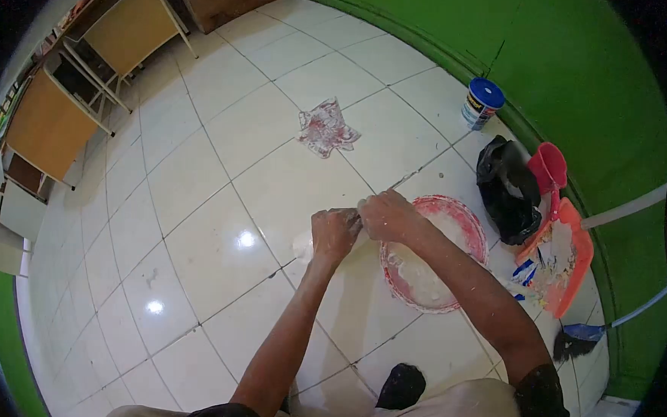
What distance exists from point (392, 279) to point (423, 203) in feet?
0.678

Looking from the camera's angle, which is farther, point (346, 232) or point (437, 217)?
point (437, 217)

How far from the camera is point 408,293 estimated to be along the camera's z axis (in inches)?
19.68

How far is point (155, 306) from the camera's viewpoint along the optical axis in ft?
1.700

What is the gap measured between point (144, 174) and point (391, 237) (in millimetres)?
902

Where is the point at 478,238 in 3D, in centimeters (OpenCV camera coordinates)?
(38.4, 7.2, 52.7)

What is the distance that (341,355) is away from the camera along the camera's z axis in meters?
0.471

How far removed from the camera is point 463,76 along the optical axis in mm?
681

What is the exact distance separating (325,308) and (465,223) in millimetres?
417

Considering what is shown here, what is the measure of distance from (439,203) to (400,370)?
1.398 feet

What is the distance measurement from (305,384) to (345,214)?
0.434 metres

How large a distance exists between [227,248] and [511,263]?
777mm

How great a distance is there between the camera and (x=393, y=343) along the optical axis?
47.5cm

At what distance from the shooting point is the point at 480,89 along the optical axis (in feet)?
1.688

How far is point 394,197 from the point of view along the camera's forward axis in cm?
39.2

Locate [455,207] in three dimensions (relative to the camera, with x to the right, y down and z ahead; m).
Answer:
(0.318, -0.006, 0.551)

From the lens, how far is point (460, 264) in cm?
30.4

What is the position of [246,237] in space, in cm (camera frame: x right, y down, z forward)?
(-22.5, 7.4, 57.3)

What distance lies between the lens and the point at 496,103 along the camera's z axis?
0.509m
